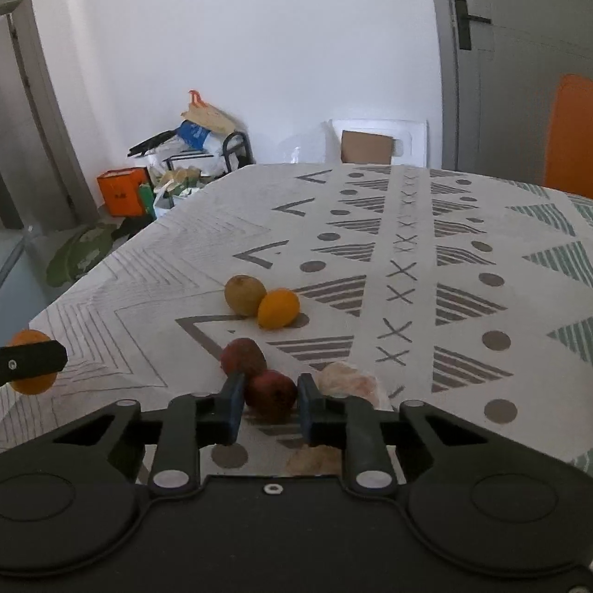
1. Ignore everything else; how wide is the small orange citrus? Tell me briefly.
Looks like 2.6 cm.
2. In this picture, how far from the camera is the tan scrap? Tell me briefly.
Close to 13.5 cm.
3. quick check: the brown kiwi or the small dark red fruit closer to cam? Answer in a sentence.
The small dark red fruit sits closer.
4. distance from the small dark red fruit at column 271, row 394 to the small orange citrus at column 278, row 308? Answer in a sentence.
I'd say 8.6 cm.
5. How far from the camera would you say the small orange citrus is? Answer in a sentence.
It's about 20.8 cm away.
